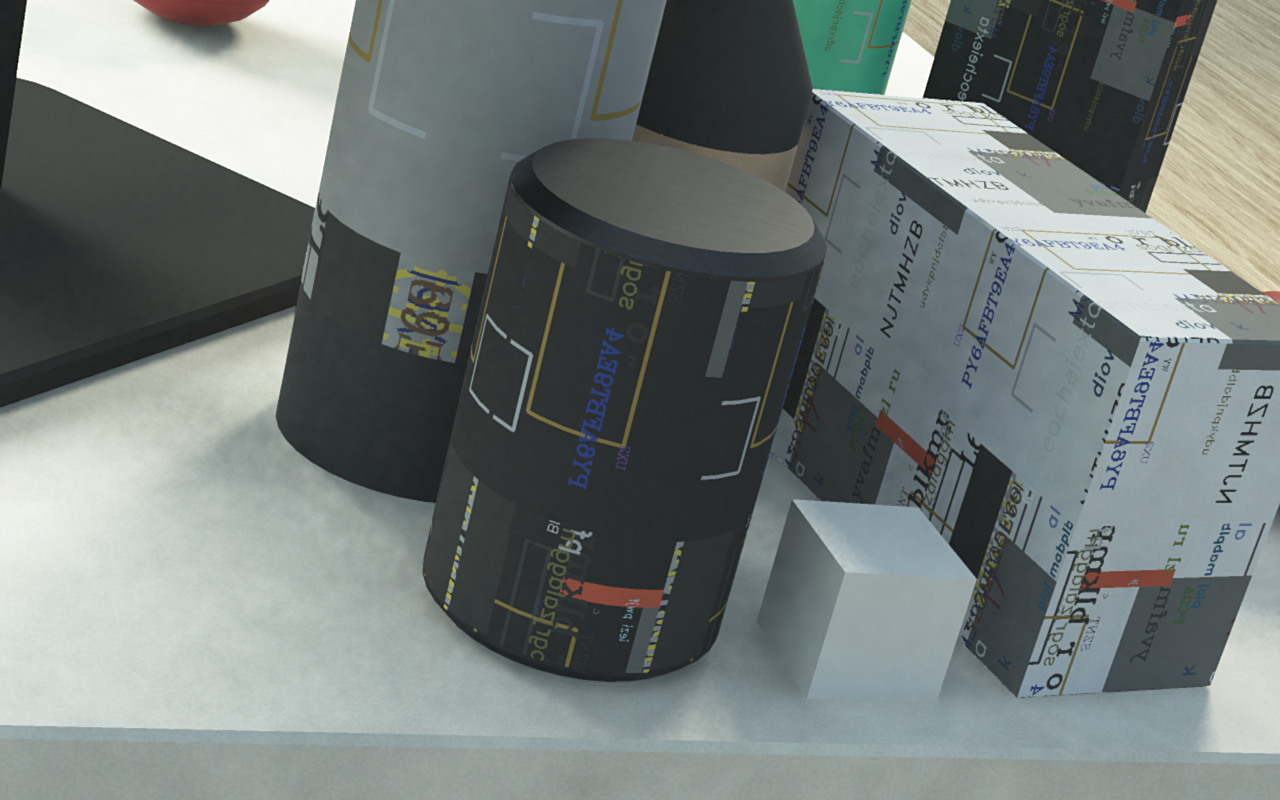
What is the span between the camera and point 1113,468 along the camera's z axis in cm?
59.7

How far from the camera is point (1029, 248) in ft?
2.040

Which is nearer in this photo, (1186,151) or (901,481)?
(901,481)

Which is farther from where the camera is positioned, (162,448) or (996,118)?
(996,118)

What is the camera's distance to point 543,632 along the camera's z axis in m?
0.570

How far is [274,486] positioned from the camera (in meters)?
0.630

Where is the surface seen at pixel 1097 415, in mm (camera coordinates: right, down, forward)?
(109, 4, 594)

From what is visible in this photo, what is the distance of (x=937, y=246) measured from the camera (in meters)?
0.651

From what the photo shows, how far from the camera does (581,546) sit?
0.560 m

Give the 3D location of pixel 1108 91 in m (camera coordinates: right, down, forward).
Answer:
(0.174, -0.115, 0.926)

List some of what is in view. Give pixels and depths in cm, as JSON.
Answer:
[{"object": "cube", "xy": [864, 602], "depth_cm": 58.8}]

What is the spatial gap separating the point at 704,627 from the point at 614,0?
0.151m

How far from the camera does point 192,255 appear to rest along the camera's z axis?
72.7cm

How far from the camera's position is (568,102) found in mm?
603

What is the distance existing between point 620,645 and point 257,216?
25.2 cm

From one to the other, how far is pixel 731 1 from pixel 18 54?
213 millimetres

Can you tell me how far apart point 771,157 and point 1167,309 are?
0.127 meters

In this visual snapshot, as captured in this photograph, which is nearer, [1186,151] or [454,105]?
[454,105]
